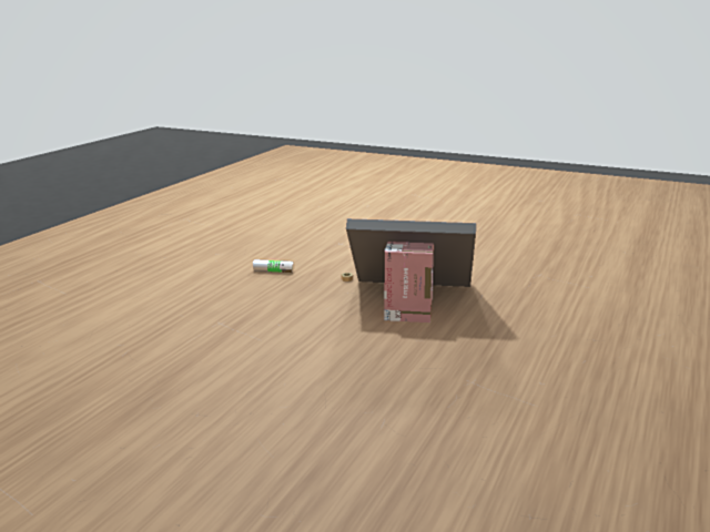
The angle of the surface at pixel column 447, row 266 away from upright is 42 degrees.
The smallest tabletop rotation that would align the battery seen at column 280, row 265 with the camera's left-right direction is 8 degrees.
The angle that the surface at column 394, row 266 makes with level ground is 90 degrees.
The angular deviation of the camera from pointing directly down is 68 degrees.
